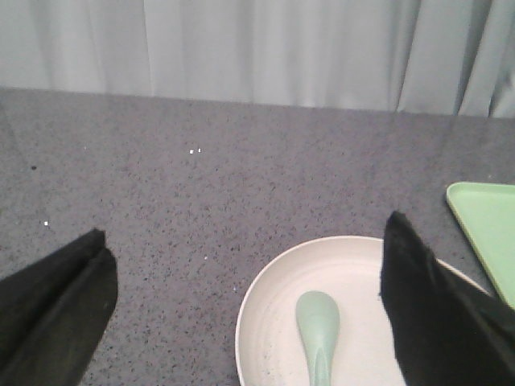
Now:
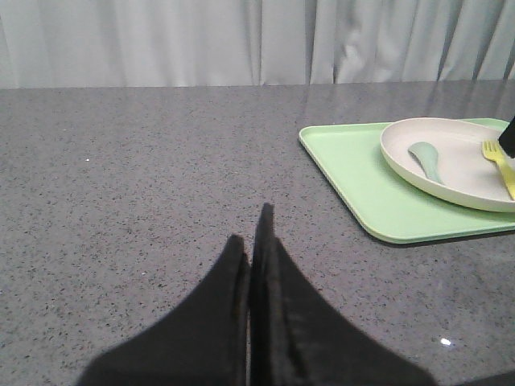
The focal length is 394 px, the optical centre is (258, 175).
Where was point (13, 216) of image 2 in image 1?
[136, 256]
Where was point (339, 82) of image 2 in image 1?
[496, 116]
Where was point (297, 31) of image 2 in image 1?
[454, 55]
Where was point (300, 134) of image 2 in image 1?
[448, 191]
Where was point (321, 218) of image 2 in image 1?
hidden
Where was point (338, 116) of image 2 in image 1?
[495, 165]
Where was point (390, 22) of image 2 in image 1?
out of view
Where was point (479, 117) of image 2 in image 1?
out of view
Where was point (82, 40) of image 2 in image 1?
[217, 54]
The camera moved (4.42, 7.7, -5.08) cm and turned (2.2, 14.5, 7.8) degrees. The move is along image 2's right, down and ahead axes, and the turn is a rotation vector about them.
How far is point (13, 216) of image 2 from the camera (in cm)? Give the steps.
In image 1: (136, 256)
Lens distortion: small
With the camera's turn undone = (136, 256) rotated by (-2.2, -14.5, -7.8) degrees = (29, 308)
Parallax in y = 308 − 216 = 92 px
Pixels from centre = 308 − 175 = 133 px
Depth = (focal length × move down − pixels from centre × move ahead) ÷ parallax = (394 × 7.7 − 133 × (-5.08)) ÷ 92 = (3033.8 − (-675.64)) ÷ 92 = 3709.44 ÷ 92 = 40.3 cm
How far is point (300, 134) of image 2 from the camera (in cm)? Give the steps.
In image 1: (448, 191)
Lens distortion: small
With the camera's turn undone = (448, 191) rotated by (-2.2, -14.5, -7.8) degrees = (338, 187)
Parallax in y = 187 − 134 = 53 px
Pixels from centre = 187 − 175 = 12 px
Depth = (focal length × move down − pixels from centre × move ahead) ÷ parallax = (394 × 7.7 − 12 × (-5.08)) ÷ 53 = (3033.8 − (-60.96)) ÷ 53 = 3094.76 ÷ 53 = 58.4 cm
